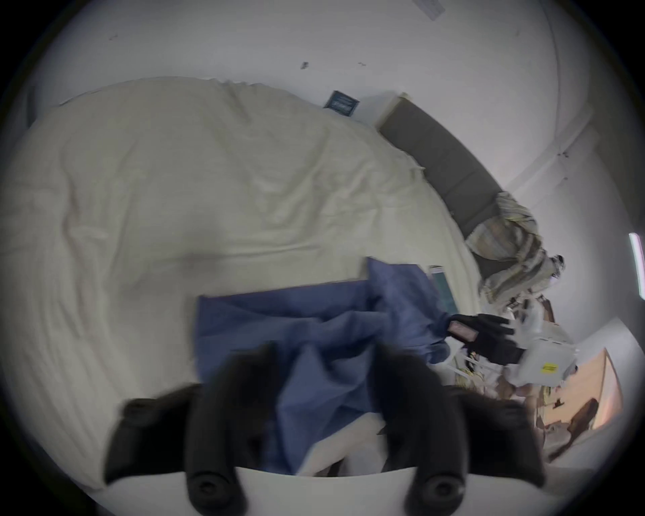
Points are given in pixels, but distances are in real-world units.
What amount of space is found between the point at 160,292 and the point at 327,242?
0.827ft

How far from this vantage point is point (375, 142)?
808 mm

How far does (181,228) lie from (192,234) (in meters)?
0.018

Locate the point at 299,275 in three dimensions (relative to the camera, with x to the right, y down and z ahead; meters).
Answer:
(-0.032, 0.024, 0.263)

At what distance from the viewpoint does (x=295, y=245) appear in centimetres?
28.1

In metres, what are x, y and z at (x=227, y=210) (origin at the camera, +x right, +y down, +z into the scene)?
(-0.137, -0.069, 0.249)

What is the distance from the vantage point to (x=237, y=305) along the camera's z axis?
0.648ft

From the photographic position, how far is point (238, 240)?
0.237 metres

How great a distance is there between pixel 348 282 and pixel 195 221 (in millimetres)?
237

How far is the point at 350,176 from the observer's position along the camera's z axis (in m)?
0.465

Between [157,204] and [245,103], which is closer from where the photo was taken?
[157,204]

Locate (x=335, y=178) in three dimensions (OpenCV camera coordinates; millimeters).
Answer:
(30, -189, 425)

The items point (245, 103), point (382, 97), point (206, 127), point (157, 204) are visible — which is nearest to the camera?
point (157, 204)

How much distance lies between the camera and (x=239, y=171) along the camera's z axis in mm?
294

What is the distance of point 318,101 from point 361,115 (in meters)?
0.308

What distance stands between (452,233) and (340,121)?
2.330 feet

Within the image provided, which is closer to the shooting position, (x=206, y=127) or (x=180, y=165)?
(x=180, y=165)

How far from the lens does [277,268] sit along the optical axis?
0.251 meters

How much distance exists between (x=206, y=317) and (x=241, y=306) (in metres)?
0.042

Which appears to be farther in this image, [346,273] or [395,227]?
[395,227]

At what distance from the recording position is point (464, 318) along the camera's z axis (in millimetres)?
217

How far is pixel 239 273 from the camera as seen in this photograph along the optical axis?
0.720 feet

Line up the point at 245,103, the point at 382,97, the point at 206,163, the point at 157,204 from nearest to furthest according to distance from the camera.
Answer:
the point at 157,204 < the point at 206,163 < the point at 245,103 < the point at 382,97
